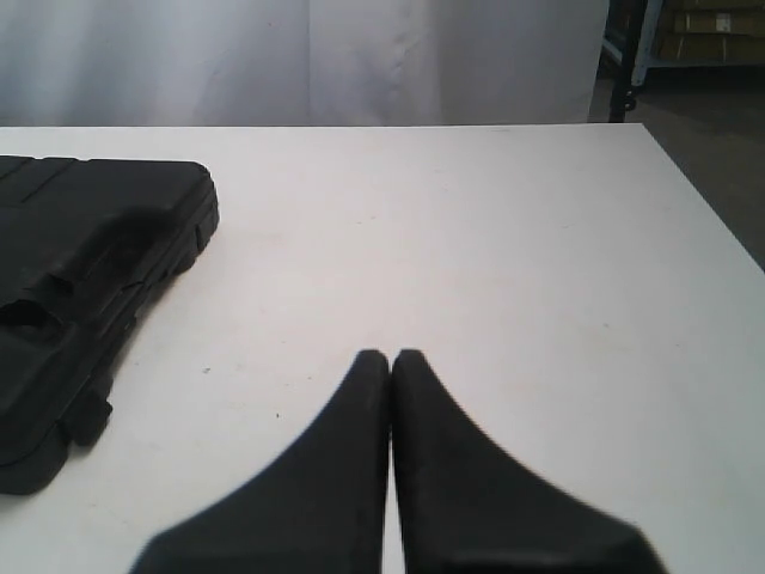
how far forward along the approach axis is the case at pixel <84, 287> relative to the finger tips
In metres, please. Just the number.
0.246

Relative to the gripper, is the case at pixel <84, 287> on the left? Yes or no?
yes

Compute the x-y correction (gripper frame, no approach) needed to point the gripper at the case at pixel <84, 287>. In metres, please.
left: 0.186 / down: 0.072

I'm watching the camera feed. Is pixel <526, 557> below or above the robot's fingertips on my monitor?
below

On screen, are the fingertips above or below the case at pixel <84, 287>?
below

